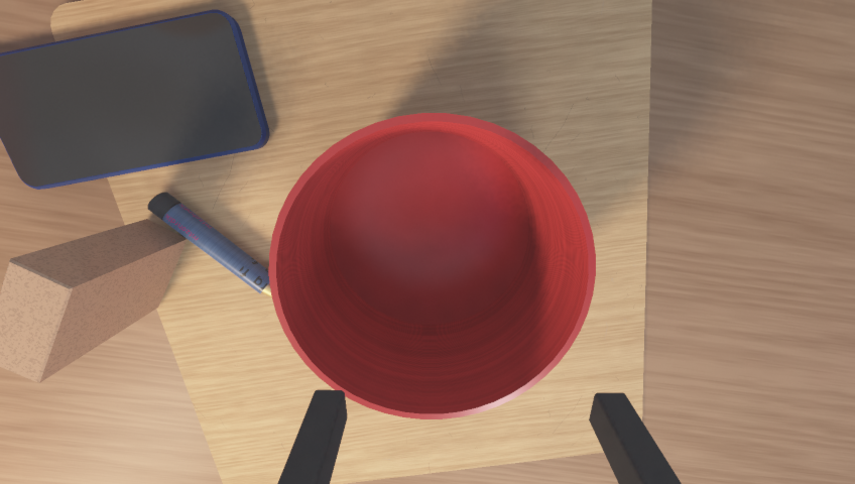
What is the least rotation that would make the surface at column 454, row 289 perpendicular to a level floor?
90 deg
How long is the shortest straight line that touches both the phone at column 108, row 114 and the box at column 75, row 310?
2.8 cm
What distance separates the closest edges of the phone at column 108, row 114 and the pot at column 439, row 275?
4.6 cm
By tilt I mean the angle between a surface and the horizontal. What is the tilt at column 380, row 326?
87 deg
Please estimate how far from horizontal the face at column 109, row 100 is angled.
0 deg
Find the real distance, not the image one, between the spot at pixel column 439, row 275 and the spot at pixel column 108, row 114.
21.1 cm
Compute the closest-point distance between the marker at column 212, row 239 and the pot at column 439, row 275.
3.1 cm
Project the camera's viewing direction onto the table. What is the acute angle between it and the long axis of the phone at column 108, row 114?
82 deg
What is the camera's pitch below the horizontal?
74 deg
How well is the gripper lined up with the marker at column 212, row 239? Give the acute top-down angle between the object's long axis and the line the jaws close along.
43 deg
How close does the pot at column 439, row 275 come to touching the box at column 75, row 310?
8.7 cm
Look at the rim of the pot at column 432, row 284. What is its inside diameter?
12.9 cm
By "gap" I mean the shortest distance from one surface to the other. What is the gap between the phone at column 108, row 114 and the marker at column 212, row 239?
1.4 cm
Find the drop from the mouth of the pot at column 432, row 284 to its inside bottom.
8.1 cm
